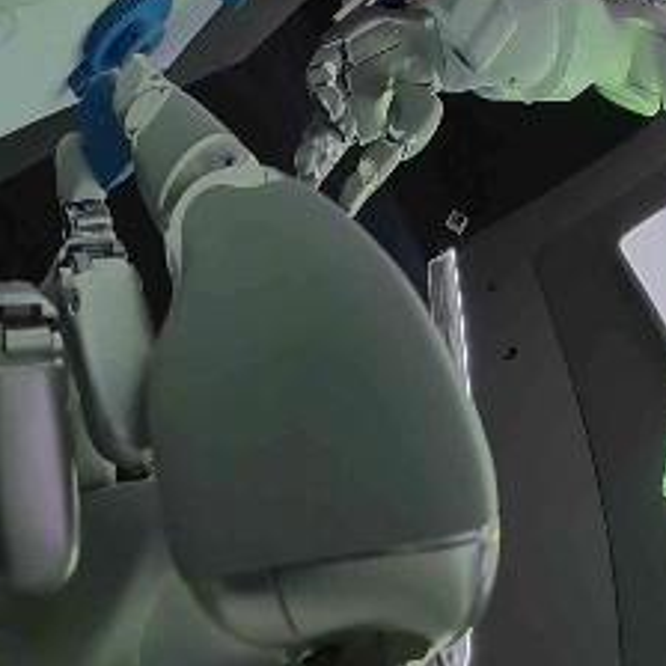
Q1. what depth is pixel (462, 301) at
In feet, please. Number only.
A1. 9

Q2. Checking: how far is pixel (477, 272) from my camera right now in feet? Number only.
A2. 9

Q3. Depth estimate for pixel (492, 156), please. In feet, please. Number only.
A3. 9

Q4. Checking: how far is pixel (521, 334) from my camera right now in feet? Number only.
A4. 7

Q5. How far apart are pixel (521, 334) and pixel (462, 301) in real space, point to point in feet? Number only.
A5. 2

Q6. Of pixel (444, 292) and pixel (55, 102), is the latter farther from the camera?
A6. nope

